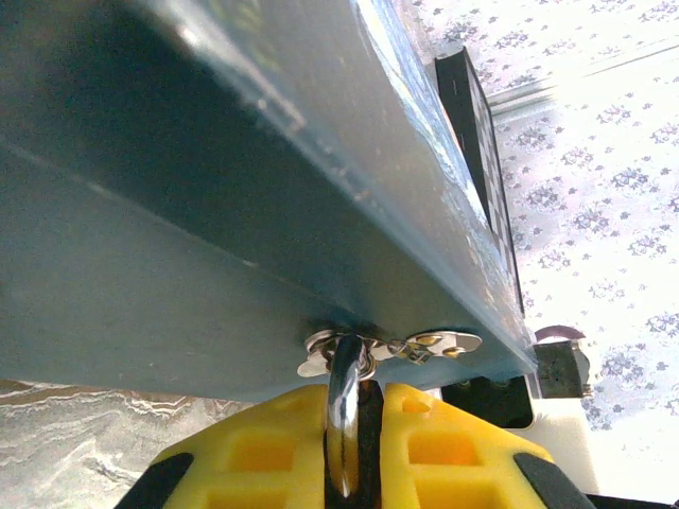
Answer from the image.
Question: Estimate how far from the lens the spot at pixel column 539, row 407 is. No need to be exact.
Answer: ~171 mm.

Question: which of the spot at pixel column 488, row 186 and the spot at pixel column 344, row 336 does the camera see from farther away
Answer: The spot at pixel column 488, row 186.

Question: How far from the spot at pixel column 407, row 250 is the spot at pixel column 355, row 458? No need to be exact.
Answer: ~34 mm.

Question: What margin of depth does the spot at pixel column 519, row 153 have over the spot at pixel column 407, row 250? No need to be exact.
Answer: ~703 mm.

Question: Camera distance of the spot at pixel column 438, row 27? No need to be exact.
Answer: ~608 mm.

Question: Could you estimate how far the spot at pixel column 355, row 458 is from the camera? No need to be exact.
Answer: ~65 mm.

